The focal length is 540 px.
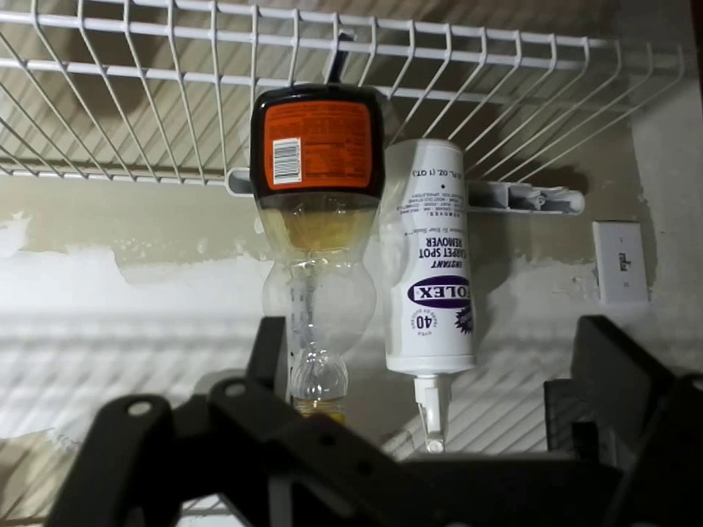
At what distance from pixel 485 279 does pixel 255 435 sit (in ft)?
2.03

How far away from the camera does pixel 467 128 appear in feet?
2.32

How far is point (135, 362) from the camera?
58.7 cm

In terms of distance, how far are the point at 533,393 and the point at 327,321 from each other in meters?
0.41

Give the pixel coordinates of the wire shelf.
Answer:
(168,33)

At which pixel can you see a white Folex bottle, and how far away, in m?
(435,256), 0.456 m

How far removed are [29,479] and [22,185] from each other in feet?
1.05

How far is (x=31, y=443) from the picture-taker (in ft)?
1.81

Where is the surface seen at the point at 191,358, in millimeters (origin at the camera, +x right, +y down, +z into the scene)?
(-181, 107, 600)

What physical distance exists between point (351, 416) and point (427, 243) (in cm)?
26.2

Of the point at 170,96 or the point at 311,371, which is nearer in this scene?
the point at 311,371

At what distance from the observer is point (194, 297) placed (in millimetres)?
612

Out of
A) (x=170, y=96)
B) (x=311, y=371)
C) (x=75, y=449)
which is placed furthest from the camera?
(x=170, y=96)

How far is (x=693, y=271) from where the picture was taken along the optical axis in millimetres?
753

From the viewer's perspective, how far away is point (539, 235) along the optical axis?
0.71 m

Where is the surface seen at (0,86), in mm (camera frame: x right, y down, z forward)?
(-379, -192, 568)

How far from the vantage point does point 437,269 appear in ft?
1.49

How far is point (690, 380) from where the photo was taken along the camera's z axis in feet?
0.39

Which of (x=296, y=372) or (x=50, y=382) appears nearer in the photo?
(x=296, y=372)
